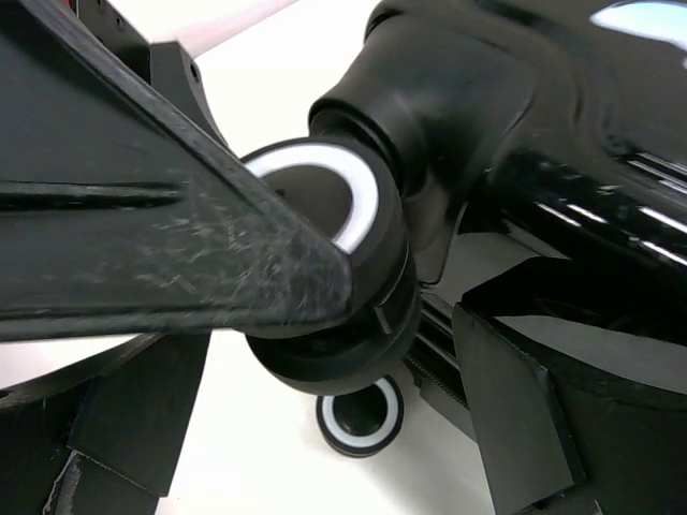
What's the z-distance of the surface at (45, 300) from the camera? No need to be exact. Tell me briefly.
Estimated at 6 centimetres.
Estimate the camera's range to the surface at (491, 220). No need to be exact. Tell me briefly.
I'd estimate 17 centimetres.
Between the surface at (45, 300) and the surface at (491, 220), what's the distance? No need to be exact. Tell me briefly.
My estimate is 15 centimetres.
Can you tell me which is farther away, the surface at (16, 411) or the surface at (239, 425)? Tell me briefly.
Farther: the surface at (239, 425)
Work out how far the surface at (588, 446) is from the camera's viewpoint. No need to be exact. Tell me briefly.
It's roughly 7 centimetres from the lens.
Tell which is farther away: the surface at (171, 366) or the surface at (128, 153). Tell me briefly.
Looks like the surface at (171, 366).
